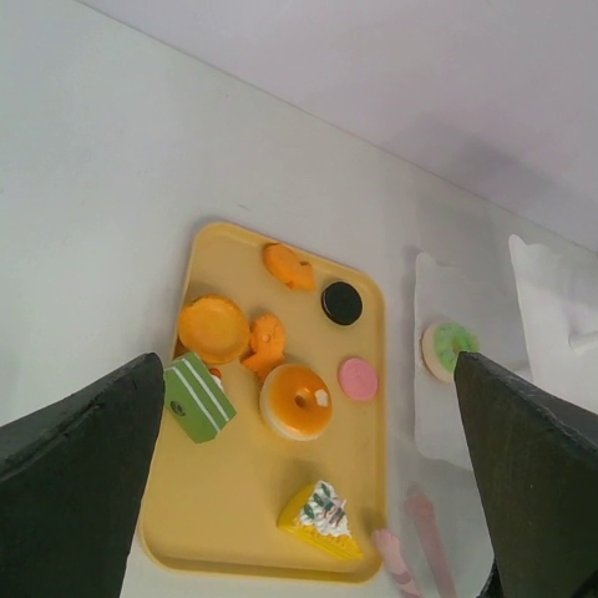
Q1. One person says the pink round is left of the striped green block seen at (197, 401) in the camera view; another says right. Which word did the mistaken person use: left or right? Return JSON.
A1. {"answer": "left"}

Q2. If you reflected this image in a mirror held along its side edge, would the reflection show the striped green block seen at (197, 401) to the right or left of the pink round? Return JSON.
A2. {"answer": "right"}

